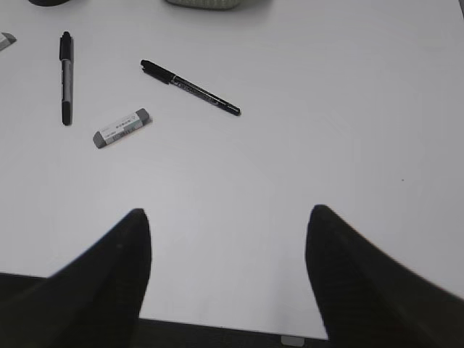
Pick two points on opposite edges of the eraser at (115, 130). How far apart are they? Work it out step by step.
Real size ≈ 6.5 cm
Edge pixels: (94, 143), (148, 113)
Size in the image = √((148 − 94)² + (143 − 113)²) = 62 px
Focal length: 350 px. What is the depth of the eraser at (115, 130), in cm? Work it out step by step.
Depth = focal length × real size / size in the image = 350 × 6.5 / 62 = 36.7 cm
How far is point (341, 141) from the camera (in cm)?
39.2
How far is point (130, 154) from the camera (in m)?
0.382
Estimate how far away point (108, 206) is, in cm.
35.5
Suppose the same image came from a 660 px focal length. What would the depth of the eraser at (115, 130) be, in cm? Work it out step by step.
Depth = focal length × real size / size in the image = 660 × 6.5 / 62 = 69.2 cm
